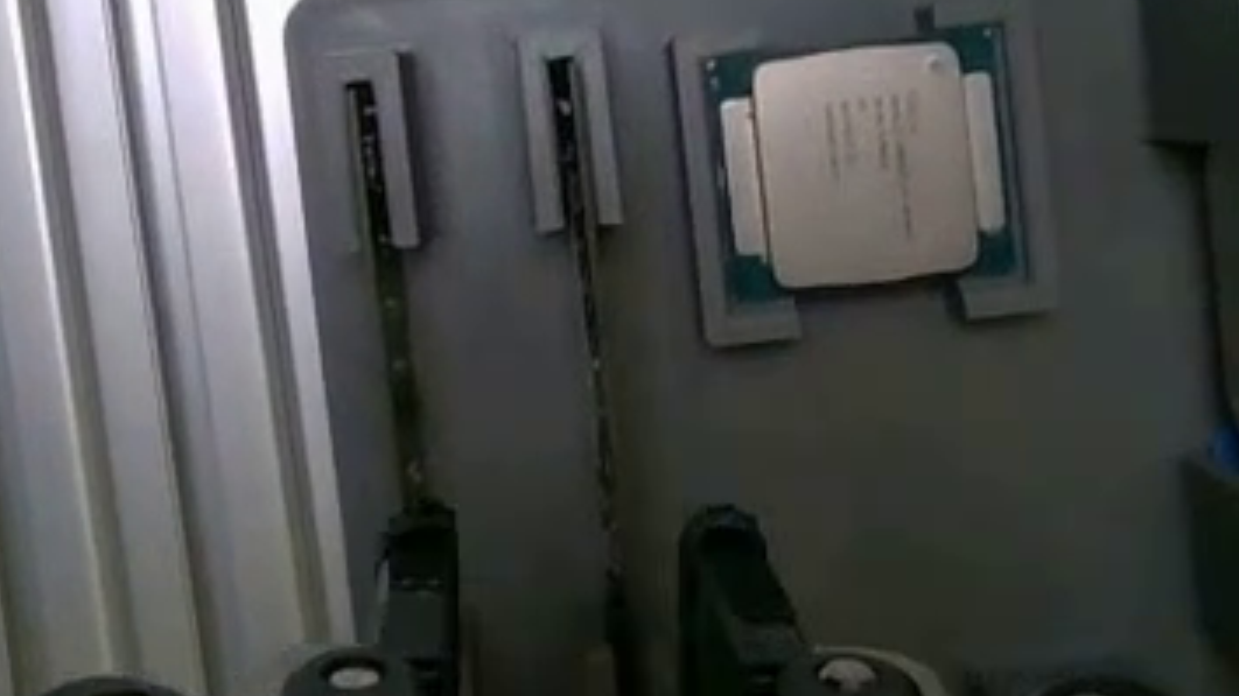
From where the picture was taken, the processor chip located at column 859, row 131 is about 24.7 centimeters away.
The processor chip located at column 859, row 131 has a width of 3.8 centimeters.
